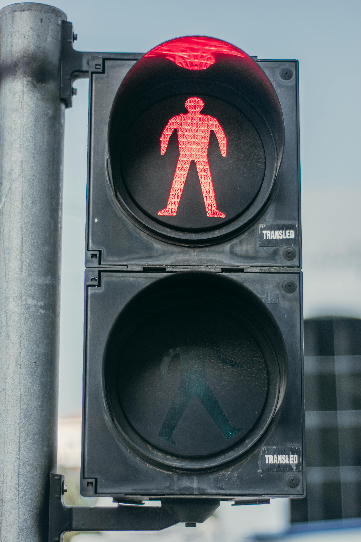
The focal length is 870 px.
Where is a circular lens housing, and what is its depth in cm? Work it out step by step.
Location: (193, 370)
Edge pixels: (174, 466), (213, 278)
Size in the image = √((213 - 174)² + (466 - 278)²) = 192 px
True size ≈ 23.0 cm
Distance from the camera = focal length · true size / size in the image = 870 · 23.0 / 192 = 104.2 cm
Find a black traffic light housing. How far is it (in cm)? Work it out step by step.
Location: (194, 280)
Edge pixels: (194, 495), (197, 36)
Size in the image = √((197 - 194)² + (495 - 36)²) = 459 px
True size ≈ 55.1 cm
Distance from the camera = focal length · true size / size in the image = 870 · 55.1 / 459 = 104.4 cm
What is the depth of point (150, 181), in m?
1.054
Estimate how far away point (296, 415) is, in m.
1.024
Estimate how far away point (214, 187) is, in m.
1.055
